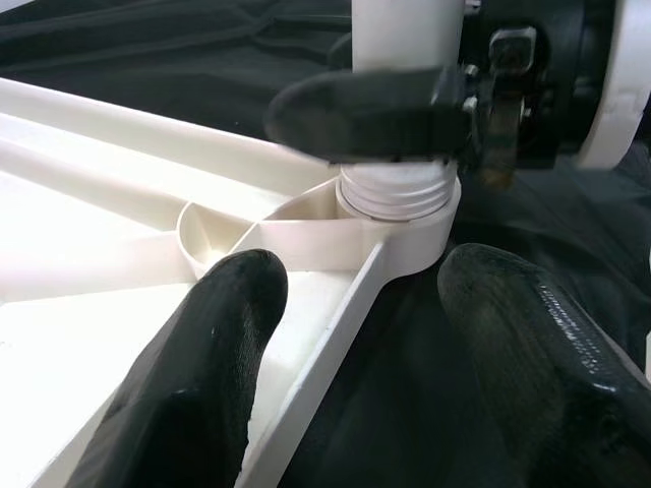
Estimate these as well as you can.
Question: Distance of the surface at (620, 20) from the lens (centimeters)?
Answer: ~9.9 centimeters.

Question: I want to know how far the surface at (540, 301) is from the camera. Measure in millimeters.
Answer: ~68 millimeters.

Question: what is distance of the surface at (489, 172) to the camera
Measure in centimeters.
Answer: ~11.3 centimeters.

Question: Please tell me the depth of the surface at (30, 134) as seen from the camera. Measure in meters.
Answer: ~0.266 meters.

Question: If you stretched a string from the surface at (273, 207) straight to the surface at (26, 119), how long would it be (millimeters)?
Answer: ~206 millimeters.

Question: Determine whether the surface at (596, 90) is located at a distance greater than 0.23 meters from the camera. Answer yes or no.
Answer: No.

